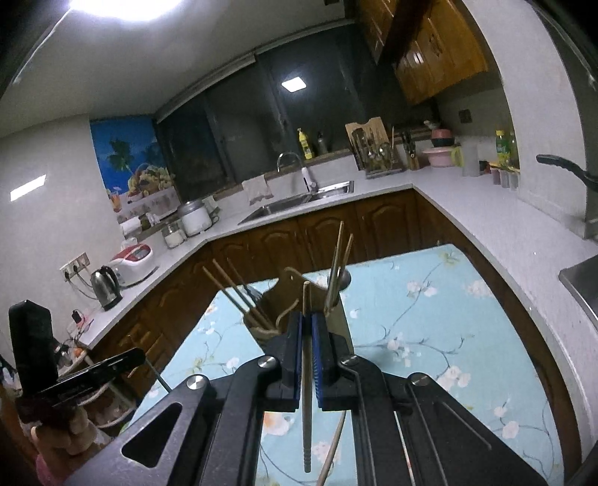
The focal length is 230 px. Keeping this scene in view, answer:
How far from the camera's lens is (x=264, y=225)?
144.1cm

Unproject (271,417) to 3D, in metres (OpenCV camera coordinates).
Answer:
(-0.052, 0.261, 0.305)

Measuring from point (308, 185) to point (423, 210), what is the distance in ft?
2.948

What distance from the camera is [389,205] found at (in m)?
1.216

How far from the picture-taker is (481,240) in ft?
1.432

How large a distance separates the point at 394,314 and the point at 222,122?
2239mm

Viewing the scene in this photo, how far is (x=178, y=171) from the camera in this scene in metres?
2.139

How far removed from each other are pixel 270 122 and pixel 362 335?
6.408 ft

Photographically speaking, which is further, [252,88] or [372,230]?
[252,88]

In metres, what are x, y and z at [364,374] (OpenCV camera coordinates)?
(0.021, 0.040, 0.070)

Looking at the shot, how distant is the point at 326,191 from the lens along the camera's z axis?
1.592m

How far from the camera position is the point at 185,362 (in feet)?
1.593

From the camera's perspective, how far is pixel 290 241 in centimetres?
145.6

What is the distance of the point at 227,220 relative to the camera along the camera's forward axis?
1.920 metres

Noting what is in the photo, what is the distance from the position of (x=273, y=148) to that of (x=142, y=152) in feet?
4.519

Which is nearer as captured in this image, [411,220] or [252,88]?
[411,220]

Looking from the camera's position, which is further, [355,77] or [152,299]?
[355,77]
